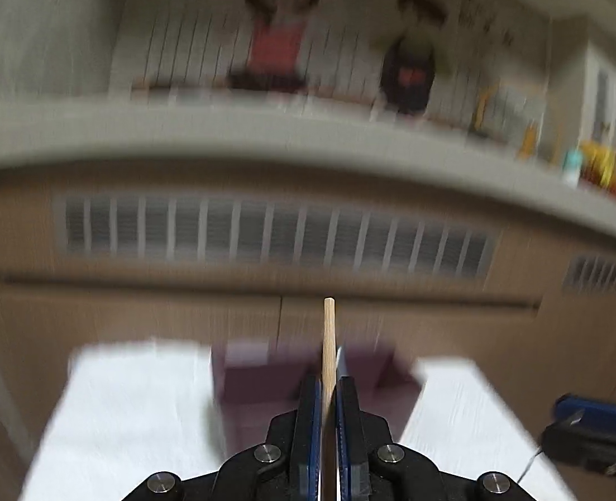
In this image, the depth of pixel (587, 410) is roughly 12.1 cm.
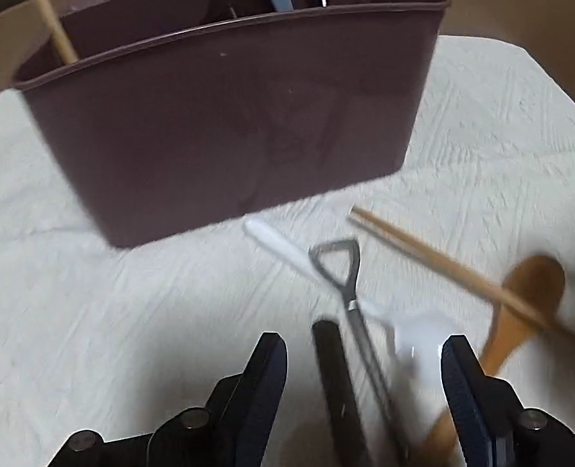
In this image, the depth of pixel (489, 200) is roughly 20.1 cm.
